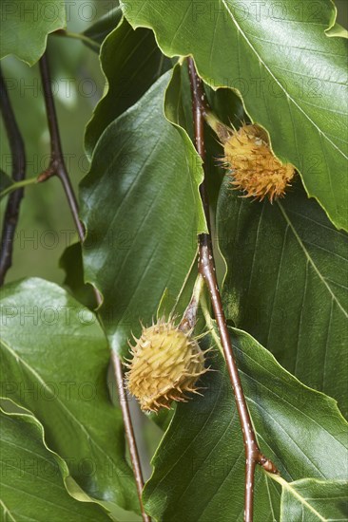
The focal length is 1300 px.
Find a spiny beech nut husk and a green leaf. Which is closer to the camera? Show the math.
Spiny beech nut husk: at (164, 365), depth ≈ 31.4 cm
Green leaf: at (140, 215), depth ≈ 38.1 cm
Depths: 31.4 < 38.1
Closer to the camera: spiny beech nut husk
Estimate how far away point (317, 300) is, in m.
0.37
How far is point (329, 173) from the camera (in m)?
0.31
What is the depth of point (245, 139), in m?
0.33
